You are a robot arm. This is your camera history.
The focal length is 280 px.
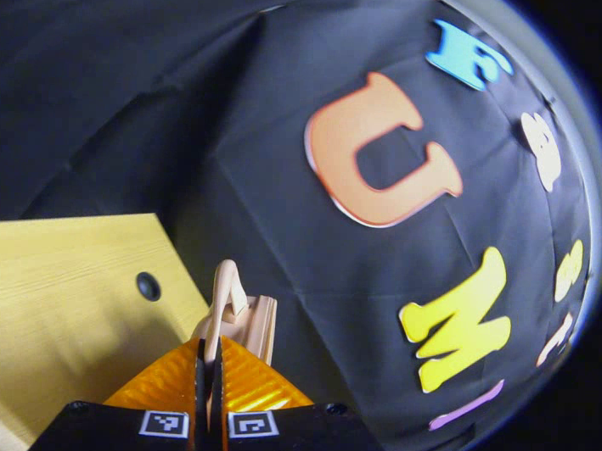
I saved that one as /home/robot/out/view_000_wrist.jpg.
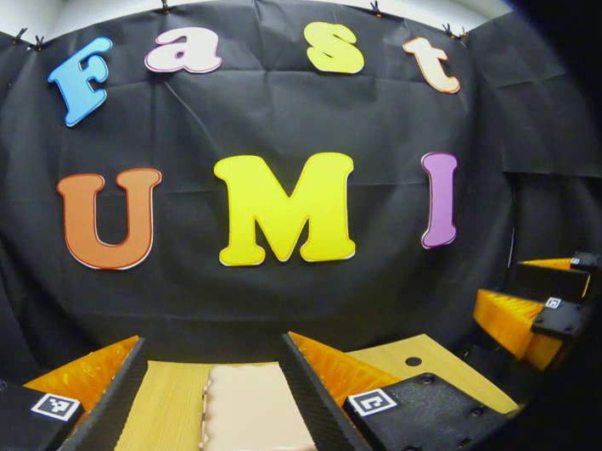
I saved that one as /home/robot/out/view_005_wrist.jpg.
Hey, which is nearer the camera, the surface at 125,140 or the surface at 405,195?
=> It's the surface at 125,140.
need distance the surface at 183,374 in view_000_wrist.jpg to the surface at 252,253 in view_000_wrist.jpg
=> Roughly 0.386 m in a straight line.
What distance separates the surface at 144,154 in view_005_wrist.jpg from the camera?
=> Looks like 0.565 m.
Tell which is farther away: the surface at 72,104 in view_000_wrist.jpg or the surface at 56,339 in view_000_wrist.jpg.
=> The surface at 72,104 in view_000_wrist.jpg, it's more distant.
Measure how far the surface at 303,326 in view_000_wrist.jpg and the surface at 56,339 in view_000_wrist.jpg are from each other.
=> Around 0.417 m, point to point.
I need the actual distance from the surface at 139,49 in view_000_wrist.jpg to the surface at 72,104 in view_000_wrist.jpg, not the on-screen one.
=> Straight line: 0.171 m.
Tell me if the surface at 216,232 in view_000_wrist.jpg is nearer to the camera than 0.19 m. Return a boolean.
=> False
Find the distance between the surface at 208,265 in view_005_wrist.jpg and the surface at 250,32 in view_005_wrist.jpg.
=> 0.762 m
